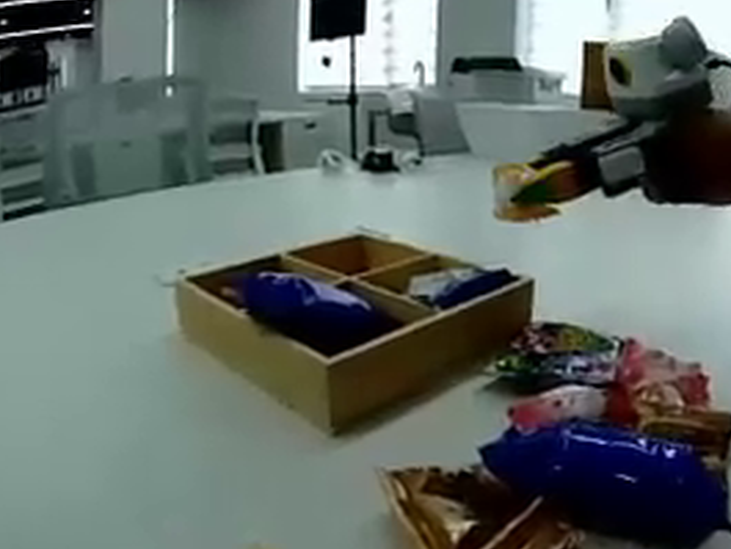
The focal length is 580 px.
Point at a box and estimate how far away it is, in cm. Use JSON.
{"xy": [332, 390], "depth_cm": 31.1}
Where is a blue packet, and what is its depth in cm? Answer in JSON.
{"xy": [630, 486], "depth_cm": 23.2}
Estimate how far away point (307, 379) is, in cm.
32.0
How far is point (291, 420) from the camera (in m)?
0.332
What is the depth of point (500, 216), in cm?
41.0
